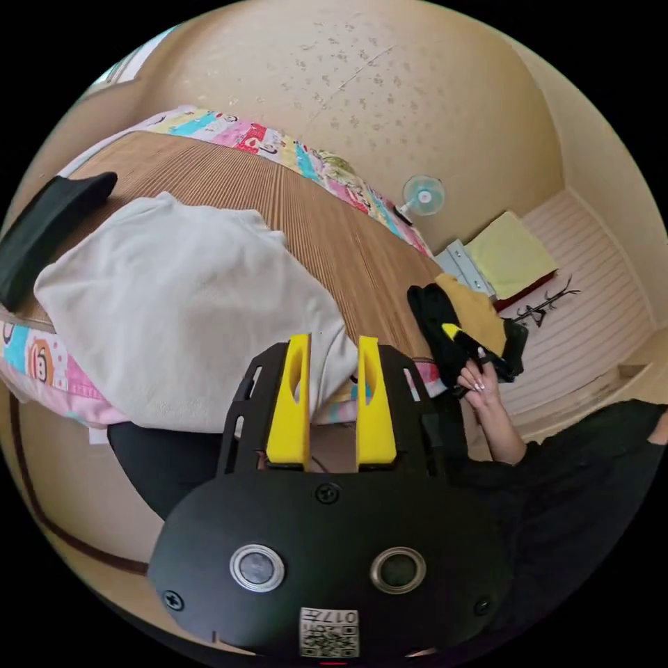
Prompt: From this vantage point, how far off is the surface at [233, 175] in centimetres?
Response: about 55.5 cm

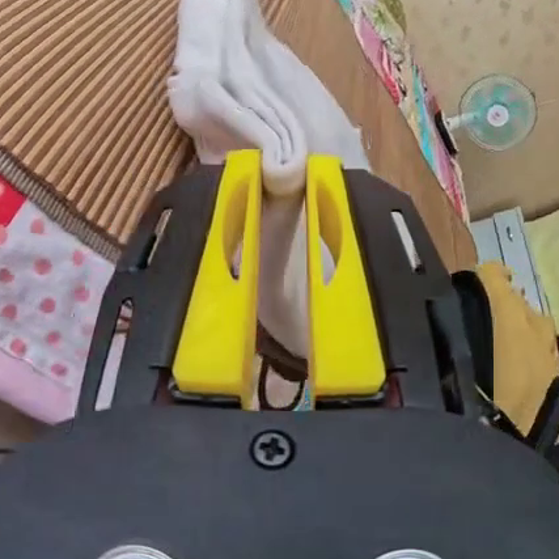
Prompt: From this vantage point, how far off is the surface at [101, 25] in centimetres?
Response: about 27.7 cm

